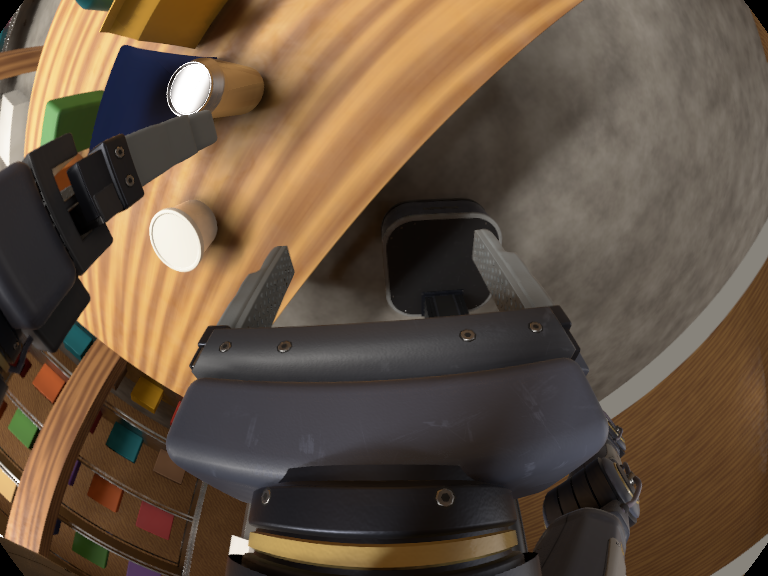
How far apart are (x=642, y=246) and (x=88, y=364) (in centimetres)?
378.9

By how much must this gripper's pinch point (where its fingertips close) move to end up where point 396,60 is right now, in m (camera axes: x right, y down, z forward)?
(0.017, -0.257, 0.098)

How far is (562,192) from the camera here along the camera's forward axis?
1.122 meters

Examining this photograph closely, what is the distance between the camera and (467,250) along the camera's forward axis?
103.8 centimetres

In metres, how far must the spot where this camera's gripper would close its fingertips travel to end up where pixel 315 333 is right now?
0.094

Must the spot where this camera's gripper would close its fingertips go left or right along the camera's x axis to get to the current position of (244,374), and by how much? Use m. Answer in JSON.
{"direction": "left", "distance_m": 0.036}

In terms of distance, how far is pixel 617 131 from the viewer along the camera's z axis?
35.18 inches

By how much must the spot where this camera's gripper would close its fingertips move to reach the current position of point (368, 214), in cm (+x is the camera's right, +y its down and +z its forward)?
(-6.7, -30.6, 104.8)

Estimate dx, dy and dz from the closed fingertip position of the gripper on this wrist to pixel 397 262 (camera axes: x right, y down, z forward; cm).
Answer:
(5.4, -7.6, 90.6)

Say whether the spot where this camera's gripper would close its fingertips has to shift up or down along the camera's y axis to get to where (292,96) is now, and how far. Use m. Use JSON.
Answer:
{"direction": "up", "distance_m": 0.223}

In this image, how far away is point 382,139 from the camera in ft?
1.061

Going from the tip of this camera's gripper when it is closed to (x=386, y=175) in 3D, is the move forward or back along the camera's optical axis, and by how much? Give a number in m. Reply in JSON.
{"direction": "forward", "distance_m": 0.190}

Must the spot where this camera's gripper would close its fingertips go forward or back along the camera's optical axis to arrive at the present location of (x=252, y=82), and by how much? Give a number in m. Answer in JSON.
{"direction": "forward", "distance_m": 0.069}

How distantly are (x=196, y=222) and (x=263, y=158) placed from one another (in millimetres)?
131

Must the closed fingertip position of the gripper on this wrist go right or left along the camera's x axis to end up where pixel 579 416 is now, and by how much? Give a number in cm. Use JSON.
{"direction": "right", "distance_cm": 4.5}

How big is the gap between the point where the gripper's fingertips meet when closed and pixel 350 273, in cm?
124.2

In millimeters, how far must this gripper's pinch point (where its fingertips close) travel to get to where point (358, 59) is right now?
277

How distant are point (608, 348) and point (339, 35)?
9.046ft

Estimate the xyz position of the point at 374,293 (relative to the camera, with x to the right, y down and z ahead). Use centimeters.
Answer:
(-5.0, 2.9, 146.8)

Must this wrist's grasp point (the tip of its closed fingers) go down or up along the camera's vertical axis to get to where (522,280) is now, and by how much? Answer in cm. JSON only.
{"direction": "down", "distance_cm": 1.9}
